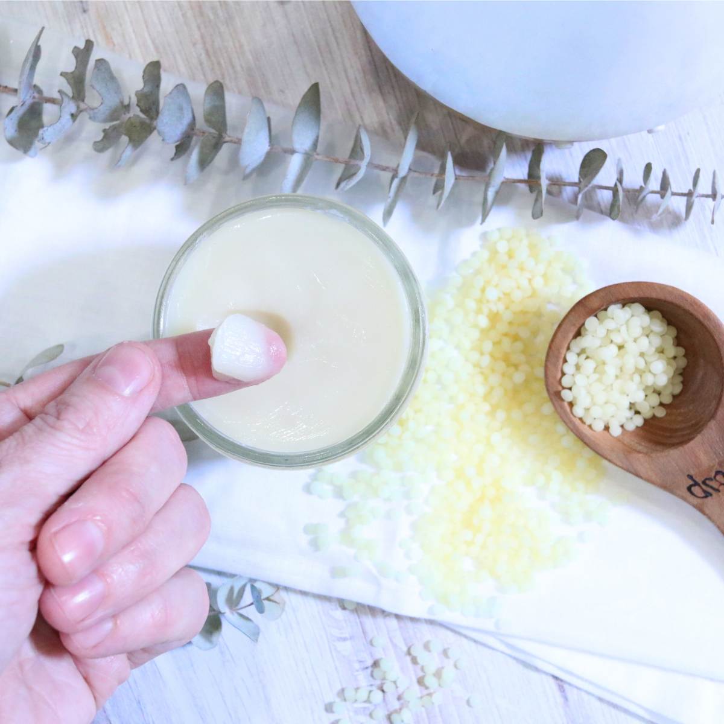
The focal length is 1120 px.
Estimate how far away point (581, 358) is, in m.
0.335
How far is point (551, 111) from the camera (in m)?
0.286
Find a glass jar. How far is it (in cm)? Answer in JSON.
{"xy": [413, 329], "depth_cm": 31.3}
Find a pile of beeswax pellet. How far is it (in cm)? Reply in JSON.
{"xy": [478, 440], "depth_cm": 34.6}
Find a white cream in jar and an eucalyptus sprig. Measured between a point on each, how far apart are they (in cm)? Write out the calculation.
White cream in jar: at (310, 318), depth: about 31.1 cm
Eucalyptus sprig: at (234, 607), depth: about 34.9 cm
Offset across the image: about 9.1 cm
Depth offset = 34.9 - 31.1 = 3.8 cm
Distance = sqrt(offset across the image^2 + depth offset^2) = sqrt(9.1^2 + 3.8^2) = 9.9 cm
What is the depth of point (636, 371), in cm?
33.8
